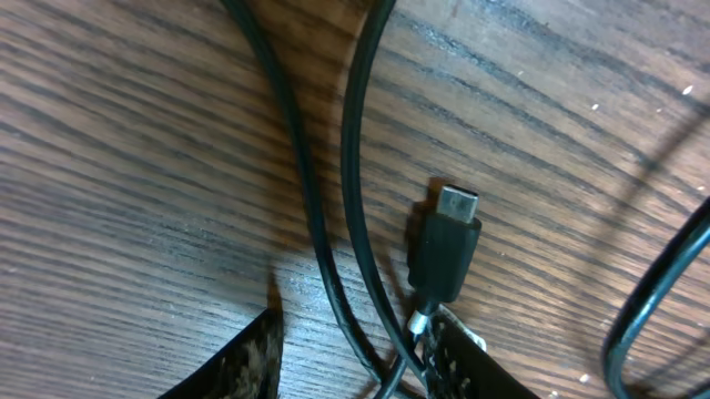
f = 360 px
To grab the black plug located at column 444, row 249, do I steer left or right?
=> Right
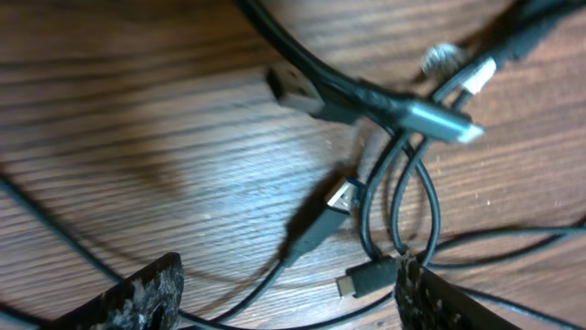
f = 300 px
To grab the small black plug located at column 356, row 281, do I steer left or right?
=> Right
